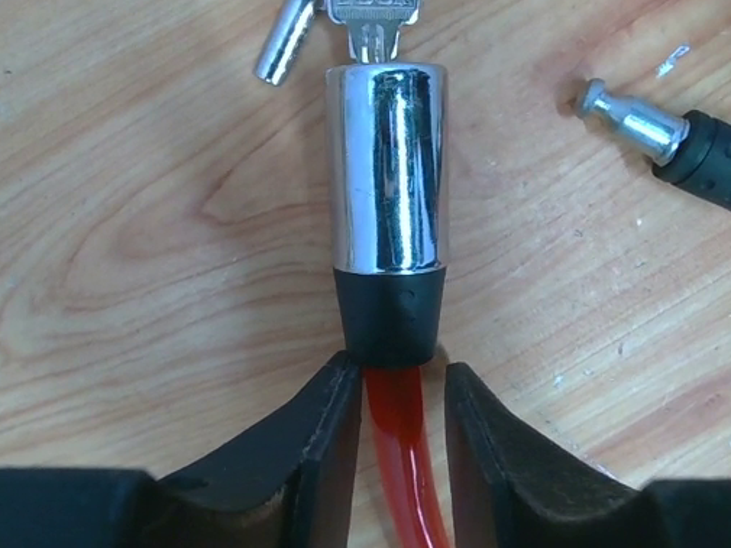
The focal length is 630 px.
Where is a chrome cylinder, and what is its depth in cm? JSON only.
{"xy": [385, 96], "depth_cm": 11.9}
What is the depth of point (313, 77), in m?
0.134
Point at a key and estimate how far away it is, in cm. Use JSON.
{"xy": [372, 2], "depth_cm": 12.5}
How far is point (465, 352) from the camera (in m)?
0.155
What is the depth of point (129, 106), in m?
0.131
